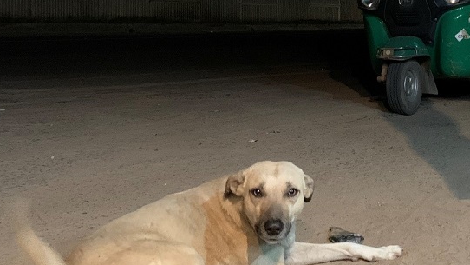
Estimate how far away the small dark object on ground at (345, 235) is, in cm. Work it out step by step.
Edge pixels: (327, 235), (364, 237)
True span: about 23.3 cm
Span in the image = sqrt((364 - 327)^2 + (237 - 235)^2) = 37 px
Focal length: about 710 px
Depth = focal length * true span / span in the image = 710 * 23.3 / 37 = 447.1 cm
